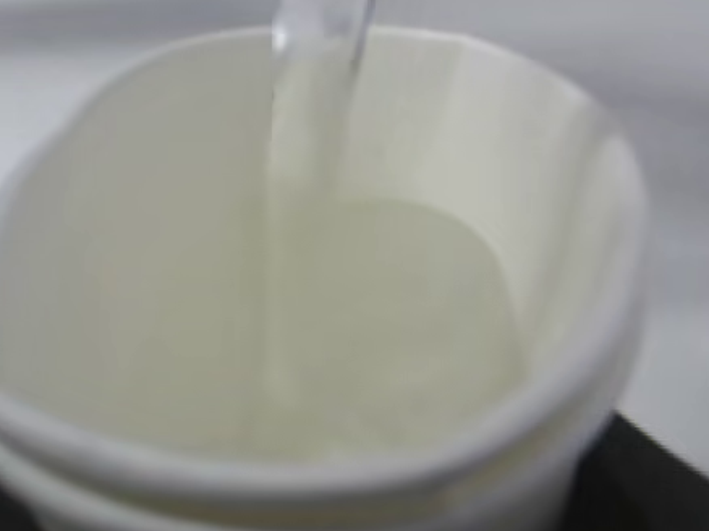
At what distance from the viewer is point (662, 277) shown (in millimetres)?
262

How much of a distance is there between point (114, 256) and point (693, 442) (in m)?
0.176

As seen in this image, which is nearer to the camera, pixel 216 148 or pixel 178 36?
pixel 216 148

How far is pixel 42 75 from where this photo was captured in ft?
1.259

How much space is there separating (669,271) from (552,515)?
193 millimetres

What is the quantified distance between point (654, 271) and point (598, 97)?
0.102 meters

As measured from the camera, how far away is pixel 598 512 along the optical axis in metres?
0.077

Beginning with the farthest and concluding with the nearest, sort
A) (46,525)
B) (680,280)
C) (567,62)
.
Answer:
(567,62)
(680,280)
(46,525)

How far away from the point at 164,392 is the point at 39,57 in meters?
0.336

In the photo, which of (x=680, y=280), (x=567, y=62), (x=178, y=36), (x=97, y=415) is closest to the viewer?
(x=97, y=415)

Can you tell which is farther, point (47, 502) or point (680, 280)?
point (680, 280)

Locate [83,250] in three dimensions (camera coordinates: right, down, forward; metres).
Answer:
(-0.033, -0.002, 0.095)

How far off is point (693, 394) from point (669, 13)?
0.732 feet

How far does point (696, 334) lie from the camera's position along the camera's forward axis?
0.245 m

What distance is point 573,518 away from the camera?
83 mm

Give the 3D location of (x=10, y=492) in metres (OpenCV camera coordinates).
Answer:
(-0.033, 0.022, 0.078)

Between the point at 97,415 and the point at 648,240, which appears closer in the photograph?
the point at 97,415

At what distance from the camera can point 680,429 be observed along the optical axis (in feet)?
0.730

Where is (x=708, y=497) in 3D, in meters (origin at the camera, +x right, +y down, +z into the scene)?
(0.034, 0.022, 0.079)

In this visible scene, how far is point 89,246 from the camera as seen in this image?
0.096 metres

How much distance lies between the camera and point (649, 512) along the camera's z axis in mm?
76

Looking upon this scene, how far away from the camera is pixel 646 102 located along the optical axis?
12.98 inches
